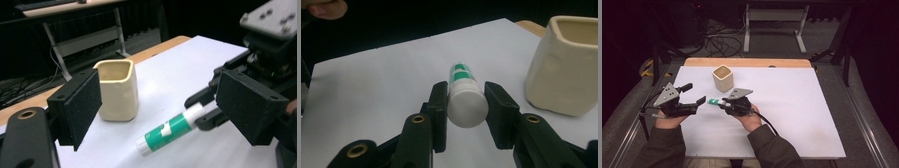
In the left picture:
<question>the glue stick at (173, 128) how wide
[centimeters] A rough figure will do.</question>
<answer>2cm</answer>
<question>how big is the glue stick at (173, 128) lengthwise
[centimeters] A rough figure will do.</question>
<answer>9cm</answer>
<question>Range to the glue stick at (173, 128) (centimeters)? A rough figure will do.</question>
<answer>18cm</answer>
